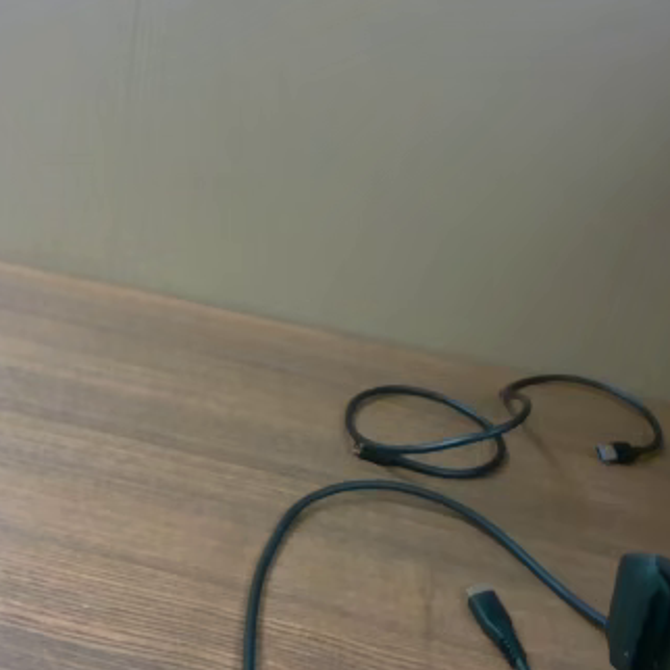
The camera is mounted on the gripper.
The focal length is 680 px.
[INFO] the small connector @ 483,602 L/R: Right
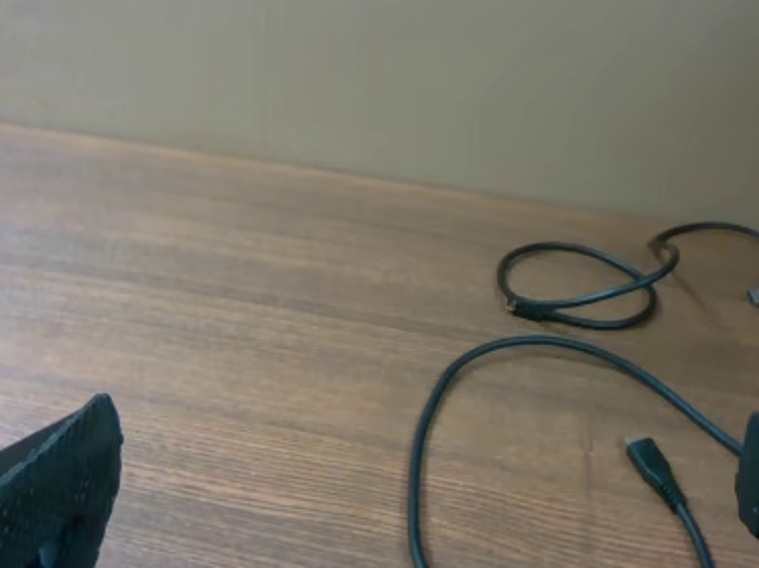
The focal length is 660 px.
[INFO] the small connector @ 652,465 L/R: Right
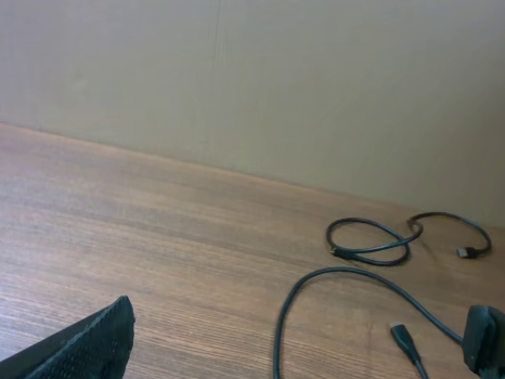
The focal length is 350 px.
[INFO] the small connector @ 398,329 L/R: Right
